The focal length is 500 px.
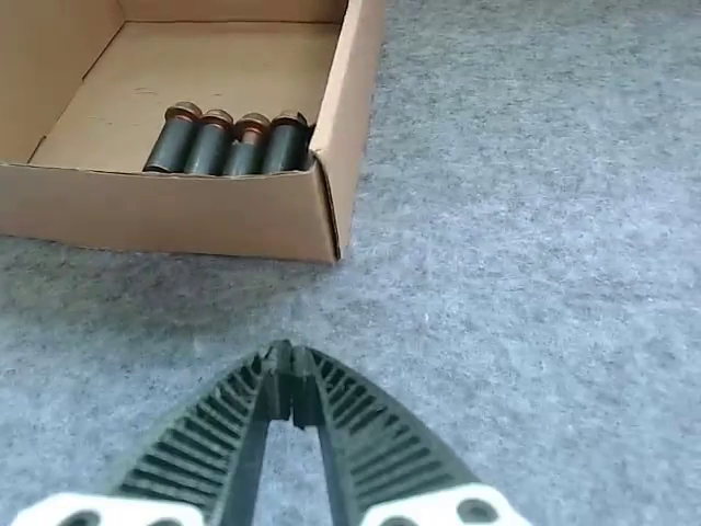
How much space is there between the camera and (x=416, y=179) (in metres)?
0.23

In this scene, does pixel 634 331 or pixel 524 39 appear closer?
pixel 634 331

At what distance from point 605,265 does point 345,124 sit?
0.381 feet

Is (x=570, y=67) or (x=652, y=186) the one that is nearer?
(x=652, y=186)

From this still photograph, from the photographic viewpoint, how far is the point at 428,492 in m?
0.08

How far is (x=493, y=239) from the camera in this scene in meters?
0.21

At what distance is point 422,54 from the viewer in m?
0.28

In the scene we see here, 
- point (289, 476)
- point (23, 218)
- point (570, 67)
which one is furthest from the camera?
point (570, 67)

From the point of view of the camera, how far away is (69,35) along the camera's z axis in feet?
0.96

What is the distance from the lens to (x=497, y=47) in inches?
10.98

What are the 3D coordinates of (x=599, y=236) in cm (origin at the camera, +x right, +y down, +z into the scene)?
(10.6, -0.9, 20.5)

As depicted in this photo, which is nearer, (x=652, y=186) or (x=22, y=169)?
(x=22, y=169)

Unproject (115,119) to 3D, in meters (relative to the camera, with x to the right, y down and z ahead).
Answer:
(-0.128, -0.078, 0.283)

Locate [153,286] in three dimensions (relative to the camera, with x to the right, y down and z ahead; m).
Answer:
(-0.082, 0.013, 0.218)

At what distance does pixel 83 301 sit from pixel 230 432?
0.16 m

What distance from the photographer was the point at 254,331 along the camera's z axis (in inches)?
7.81

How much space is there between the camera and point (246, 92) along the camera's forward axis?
0.28 meters

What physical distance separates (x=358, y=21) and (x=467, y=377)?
14.4 centimetres

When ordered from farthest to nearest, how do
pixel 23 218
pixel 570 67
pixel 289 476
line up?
pixel 570 67
pixel 23 218
pixel 289 476

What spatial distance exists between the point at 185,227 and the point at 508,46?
20.4cm

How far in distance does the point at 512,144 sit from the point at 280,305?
13.3 cm

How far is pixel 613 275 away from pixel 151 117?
0.25m

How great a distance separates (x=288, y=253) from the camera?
0.21 meters
